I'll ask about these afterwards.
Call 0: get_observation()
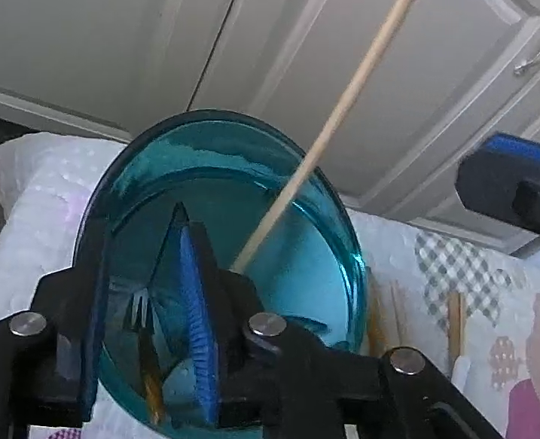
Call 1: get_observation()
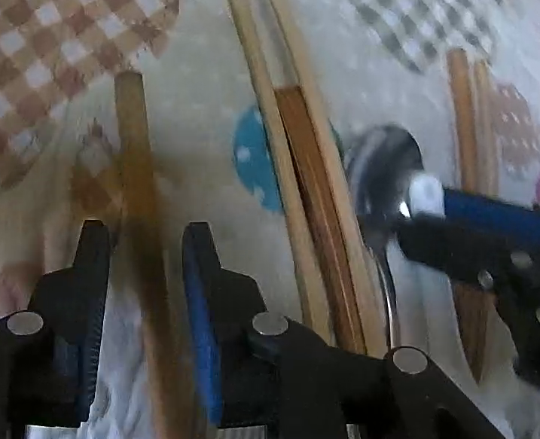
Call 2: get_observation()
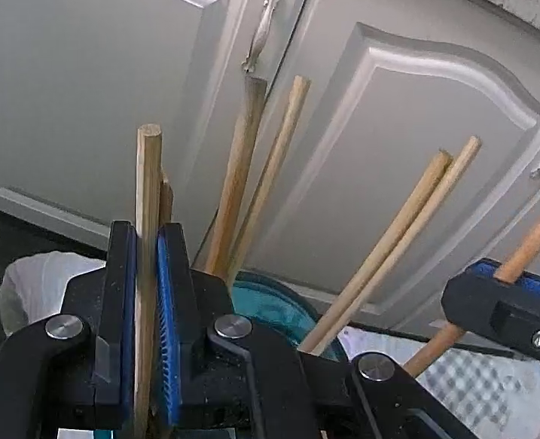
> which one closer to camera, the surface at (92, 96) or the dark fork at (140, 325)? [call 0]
the dark fork at (140, 325)
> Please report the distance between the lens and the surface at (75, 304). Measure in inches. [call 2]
3.5 in
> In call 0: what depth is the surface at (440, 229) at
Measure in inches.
39.1 in
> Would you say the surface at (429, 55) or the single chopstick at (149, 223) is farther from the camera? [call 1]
the surface at (429, 55)
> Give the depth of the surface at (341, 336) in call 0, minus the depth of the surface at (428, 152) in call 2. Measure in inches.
-15.6 in
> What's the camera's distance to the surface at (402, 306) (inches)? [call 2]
34.9 in
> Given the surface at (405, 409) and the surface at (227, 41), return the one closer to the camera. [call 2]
the surface at (405, 409)
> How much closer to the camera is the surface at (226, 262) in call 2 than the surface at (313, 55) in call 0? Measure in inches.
15.8 in
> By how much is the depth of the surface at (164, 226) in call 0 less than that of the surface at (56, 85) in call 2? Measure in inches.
14.1 in
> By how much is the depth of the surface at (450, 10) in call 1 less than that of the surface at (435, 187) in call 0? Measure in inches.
25.1 in
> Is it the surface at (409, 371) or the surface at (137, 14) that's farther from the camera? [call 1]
the surface at (137, 14)
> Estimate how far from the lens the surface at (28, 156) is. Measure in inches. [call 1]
4.8 in
